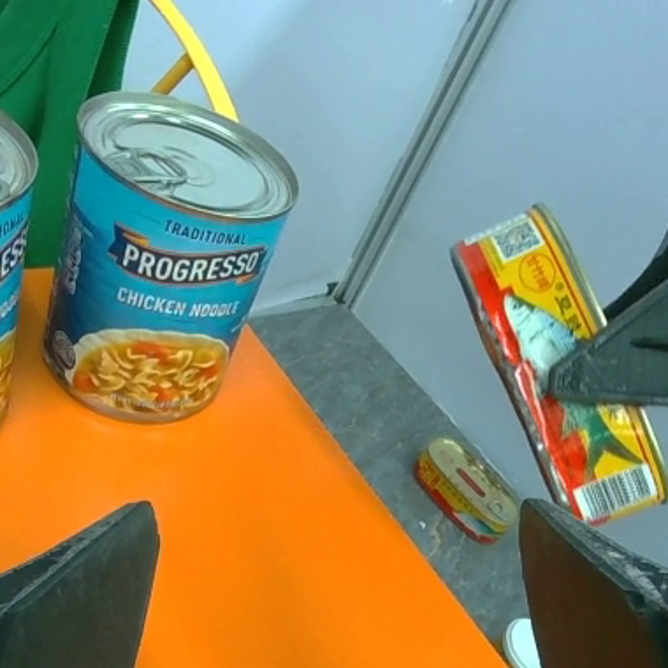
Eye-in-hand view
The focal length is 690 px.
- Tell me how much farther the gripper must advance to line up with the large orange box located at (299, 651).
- 18 mm.
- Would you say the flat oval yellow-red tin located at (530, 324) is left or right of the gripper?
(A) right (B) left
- (A) right
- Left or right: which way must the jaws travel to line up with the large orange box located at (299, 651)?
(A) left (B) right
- (A) left
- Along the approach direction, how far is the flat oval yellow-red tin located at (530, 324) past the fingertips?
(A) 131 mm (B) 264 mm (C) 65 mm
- (A) 131 mm
